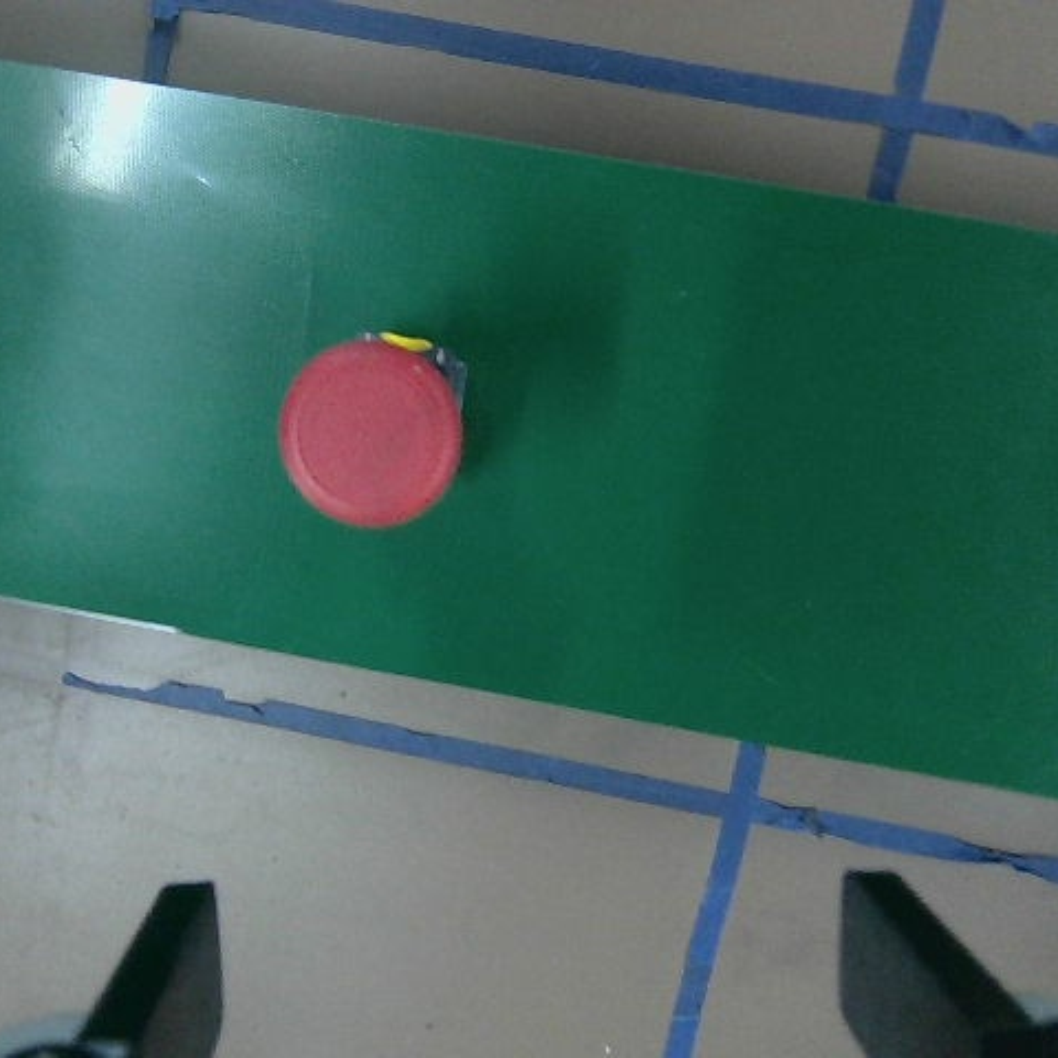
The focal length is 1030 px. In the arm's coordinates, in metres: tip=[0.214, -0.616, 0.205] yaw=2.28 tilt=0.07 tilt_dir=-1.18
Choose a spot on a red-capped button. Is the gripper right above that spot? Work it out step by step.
Red-capped button: pixel (371, 419)
Spot straight below the gripper: (521, 688)
Error right in the picture ≈ -0.029 m
Error up in the picture ≈ 0.075 m
Picture right, in the arm's axes = (cos(yaw), sin(yaw)) = (cos(2.28), sin(2.28)) = (-0.651, 0.759)
Picture up, in the arm's axes = (-sin(yaw), cos(yaw)) = (-0.759, -0.651)
Move = error right * picture right + error up * picture up = -0.029 * (-0.651, 0.759) + 0.075 * (-0.759, -0.651) = (-0.038, -0.071) m
New position = tip + move = (0.214, -0.616) + (-0.038, -0.071) = (0.176, -0.687) m
Length of the move = sqrt((-0.038)^2 + (-0.071)^2) = 0.081 m
Lined up (within 0.02 m)? 0.081 >= 0.02, so no
